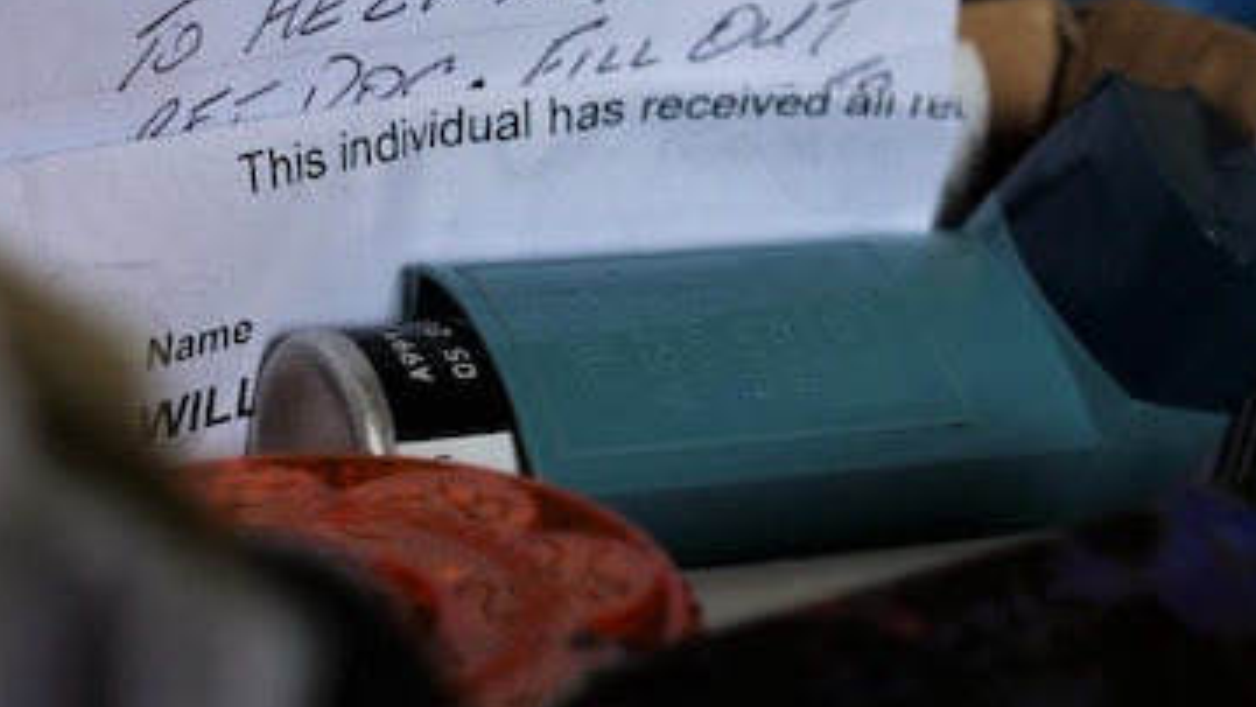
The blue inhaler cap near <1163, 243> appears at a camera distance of 0.364 m.
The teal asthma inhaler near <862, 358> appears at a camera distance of 0.360 m.
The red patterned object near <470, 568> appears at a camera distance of 0.316 m.
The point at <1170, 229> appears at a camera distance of 0.364 m.
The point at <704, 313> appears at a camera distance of 0.363 m.
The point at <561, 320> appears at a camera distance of 0.358 m.
